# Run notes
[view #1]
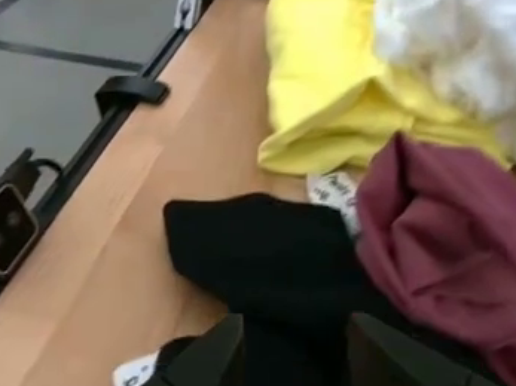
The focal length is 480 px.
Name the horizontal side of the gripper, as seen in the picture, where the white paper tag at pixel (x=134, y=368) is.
left
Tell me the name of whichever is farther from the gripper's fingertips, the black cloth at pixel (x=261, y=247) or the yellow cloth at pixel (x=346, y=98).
the yellow cloth
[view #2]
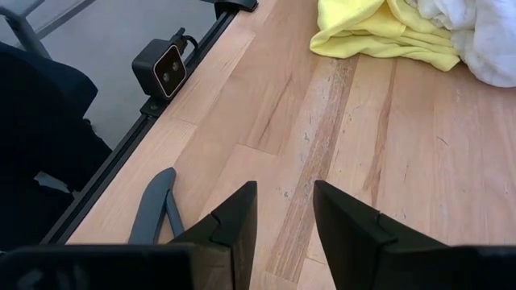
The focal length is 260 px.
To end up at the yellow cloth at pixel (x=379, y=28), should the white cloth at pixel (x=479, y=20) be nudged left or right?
left
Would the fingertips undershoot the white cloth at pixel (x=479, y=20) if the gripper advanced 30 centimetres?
no
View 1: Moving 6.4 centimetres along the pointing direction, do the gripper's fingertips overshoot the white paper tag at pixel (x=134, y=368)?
no
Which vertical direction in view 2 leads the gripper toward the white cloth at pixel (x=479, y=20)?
up
